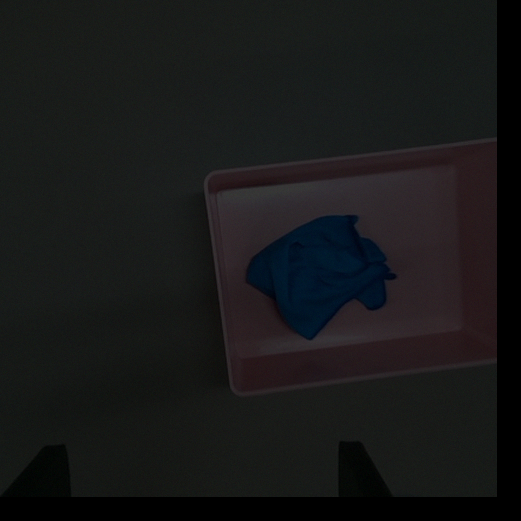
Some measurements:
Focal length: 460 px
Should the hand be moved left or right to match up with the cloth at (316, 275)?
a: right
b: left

a

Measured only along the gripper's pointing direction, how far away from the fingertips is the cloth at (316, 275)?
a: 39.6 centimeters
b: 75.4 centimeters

a

